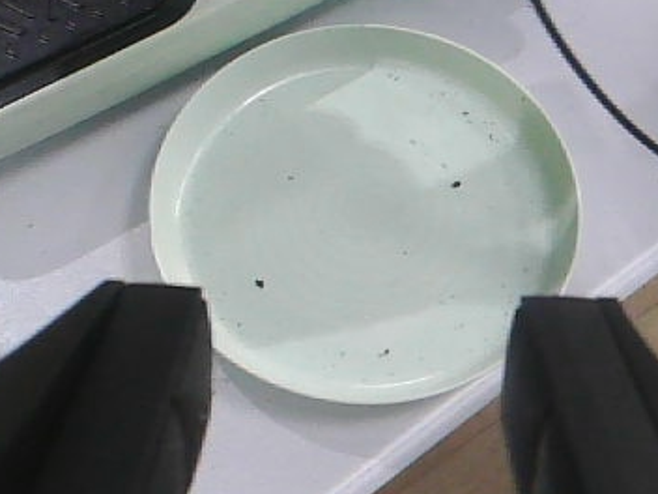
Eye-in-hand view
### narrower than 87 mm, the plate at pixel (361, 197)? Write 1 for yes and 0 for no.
0

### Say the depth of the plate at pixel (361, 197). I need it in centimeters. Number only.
41.1

